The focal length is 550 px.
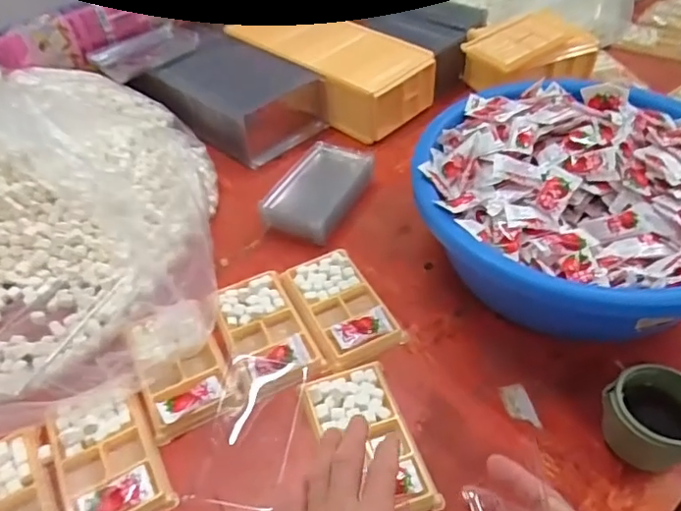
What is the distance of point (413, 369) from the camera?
51.4 cm

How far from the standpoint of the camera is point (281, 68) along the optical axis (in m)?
0.788

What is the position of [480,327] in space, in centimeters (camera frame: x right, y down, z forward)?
(13.5, 7.0, 53.3)

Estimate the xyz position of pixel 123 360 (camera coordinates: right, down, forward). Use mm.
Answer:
(-201, 97, 511)

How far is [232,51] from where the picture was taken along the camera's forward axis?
823 millimetres

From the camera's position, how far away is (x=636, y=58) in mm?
859

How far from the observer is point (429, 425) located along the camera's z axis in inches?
18.72

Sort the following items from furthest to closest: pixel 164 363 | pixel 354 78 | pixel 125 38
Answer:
pixel 125 38, pixel 354 78, pixel 164 363

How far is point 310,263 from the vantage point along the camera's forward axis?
597 mm

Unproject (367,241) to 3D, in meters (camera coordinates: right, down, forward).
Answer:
(0.031, -0.016, 0.630)

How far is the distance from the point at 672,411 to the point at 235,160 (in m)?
0.565

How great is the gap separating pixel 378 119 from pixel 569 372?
0.408 metres

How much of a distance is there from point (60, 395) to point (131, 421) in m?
0.075

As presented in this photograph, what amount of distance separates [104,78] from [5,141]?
0.197m

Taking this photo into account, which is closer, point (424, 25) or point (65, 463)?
point (65, 463)

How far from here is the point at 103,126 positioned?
2.224ft

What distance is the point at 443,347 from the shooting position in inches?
20.70

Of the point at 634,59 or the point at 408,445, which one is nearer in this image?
the point at 408,445

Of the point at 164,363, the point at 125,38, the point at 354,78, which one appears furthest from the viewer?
the point at 125,38

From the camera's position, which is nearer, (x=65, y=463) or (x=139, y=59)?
(x=65, y=463)

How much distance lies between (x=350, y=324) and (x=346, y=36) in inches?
19.16

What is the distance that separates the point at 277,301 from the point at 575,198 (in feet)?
0.993

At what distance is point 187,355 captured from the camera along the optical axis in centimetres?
51.5
